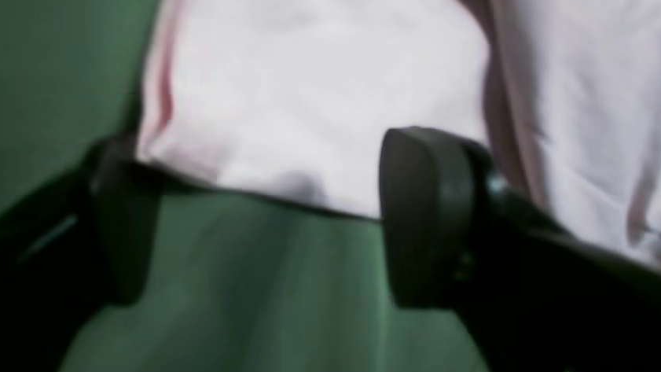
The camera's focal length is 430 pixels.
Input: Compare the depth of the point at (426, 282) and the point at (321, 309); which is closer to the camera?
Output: The point at (426, 282)
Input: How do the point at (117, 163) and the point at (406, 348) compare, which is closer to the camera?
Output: The point at (117, 163)
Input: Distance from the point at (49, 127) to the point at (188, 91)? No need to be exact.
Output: 4 centimetres
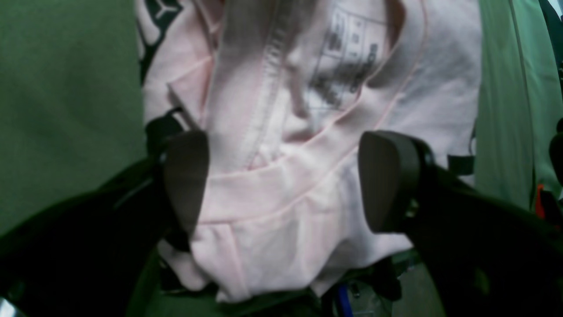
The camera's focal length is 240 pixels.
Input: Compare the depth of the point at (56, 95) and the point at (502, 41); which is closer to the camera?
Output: The point at (56, 95)
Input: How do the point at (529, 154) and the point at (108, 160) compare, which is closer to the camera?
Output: The point at (108, 160)
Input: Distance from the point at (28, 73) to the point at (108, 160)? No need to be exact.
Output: 5 centimetres
